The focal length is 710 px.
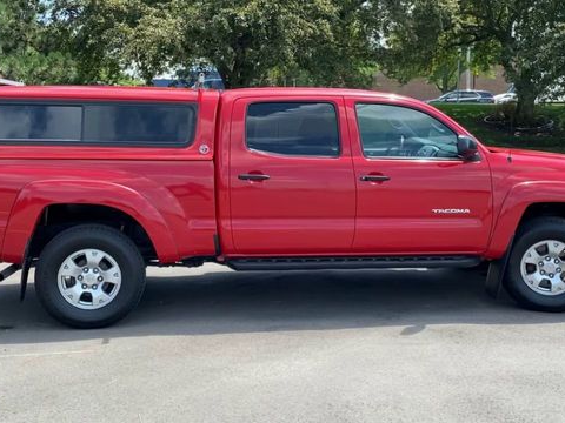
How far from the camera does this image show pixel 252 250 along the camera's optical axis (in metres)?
5.88

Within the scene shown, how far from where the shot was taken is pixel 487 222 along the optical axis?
19.6ft

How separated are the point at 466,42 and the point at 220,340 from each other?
23.3m

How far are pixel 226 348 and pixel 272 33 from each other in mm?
13799

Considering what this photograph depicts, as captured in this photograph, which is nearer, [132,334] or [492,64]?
[132,334]

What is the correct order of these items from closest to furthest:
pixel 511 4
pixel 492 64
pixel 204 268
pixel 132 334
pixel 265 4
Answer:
pixel 132 334
pixel 204 268
pixel 265 4
pixel 511 4
pixel 492 64

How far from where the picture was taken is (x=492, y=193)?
5947 mm

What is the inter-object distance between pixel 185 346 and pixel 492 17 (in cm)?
2188

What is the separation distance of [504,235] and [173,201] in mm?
2782

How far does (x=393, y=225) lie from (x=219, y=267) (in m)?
2.88

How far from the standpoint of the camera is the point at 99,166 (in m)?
5.61

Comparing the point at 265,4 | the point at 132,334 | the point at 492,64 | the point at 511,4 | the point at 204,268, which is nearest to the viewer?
the point at 132,334

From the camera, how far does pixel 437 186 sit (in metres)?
5.90

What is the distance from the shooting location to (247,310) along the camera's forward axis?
631 centimetres

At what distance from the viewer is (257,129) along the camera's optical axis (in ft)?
19.3

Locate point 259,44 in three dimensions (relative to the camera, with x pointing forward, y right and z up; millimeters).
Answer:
(18209, -587, 4291)

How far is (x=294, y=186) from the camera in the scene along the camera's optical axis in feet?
18.9

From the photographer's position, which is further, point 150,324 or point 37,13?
point 37,13

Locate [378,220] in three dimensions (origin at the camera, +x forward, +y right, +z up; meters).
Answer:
(5.90, 0.80, -0.07)

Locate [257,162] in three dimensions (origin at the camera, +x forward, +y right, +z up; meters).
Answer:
(5.78, -0.21, 0.40)

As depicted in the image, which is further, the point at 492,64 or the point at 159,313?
the point at 492,64

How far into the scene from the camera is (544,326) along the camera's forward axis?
577cm

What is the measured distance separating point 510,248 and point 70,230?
12.1ft
